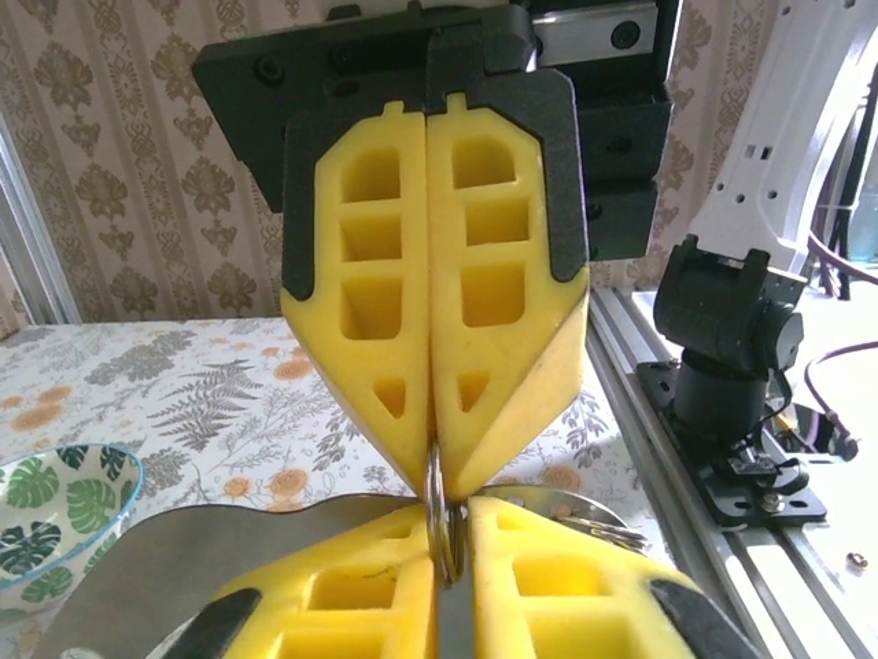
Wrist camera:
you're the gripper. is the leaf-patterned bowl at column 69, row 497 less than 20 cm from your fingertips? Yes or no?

No.

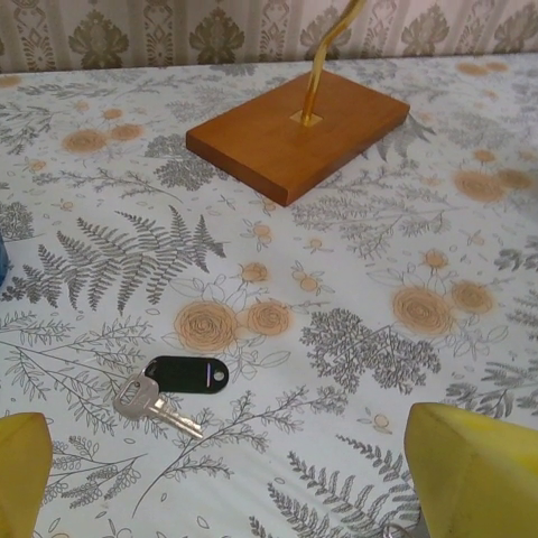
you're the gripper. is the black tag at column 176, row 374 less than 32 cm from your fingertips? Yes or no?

Yes.

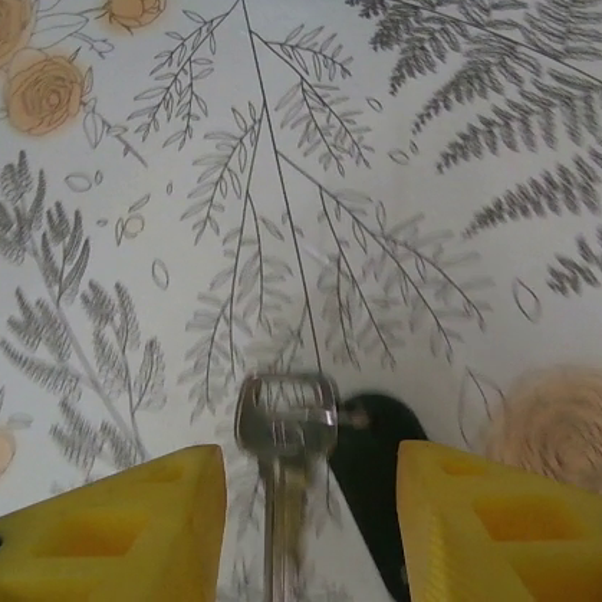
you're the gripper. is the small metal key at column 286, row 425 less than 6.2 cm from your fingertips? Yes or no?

Yes.

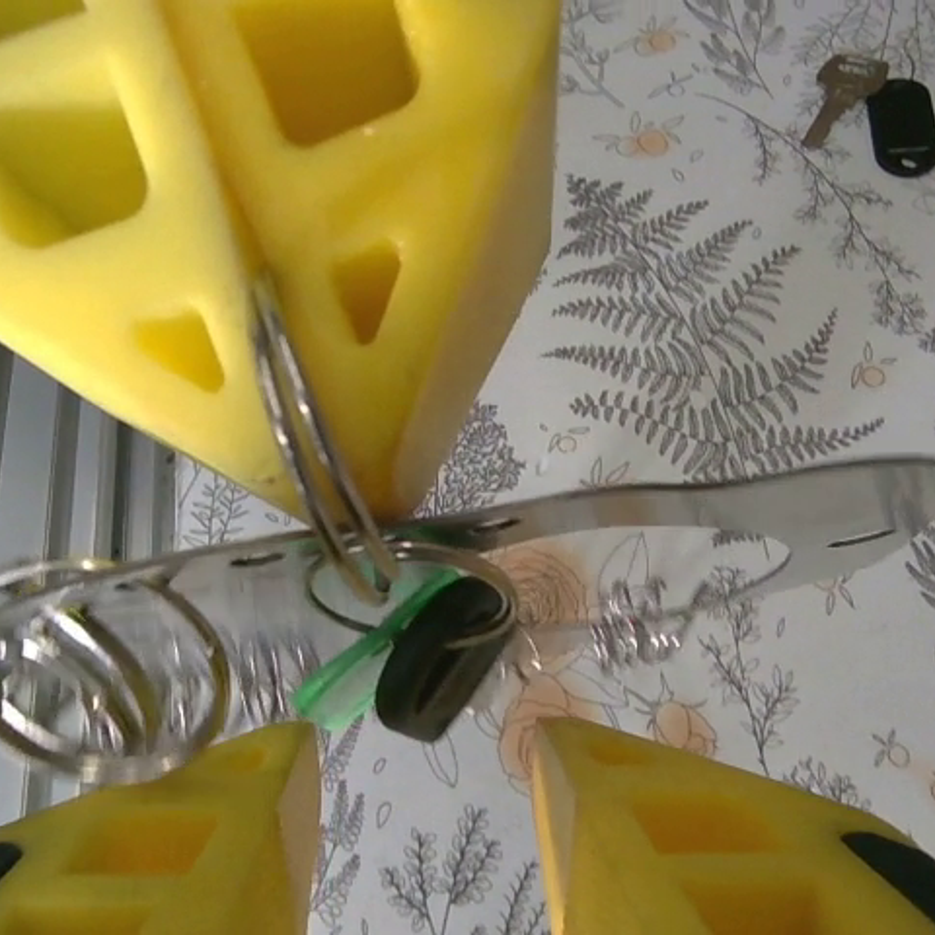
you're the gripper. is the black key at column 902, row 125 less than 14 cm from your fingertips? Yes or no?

No.

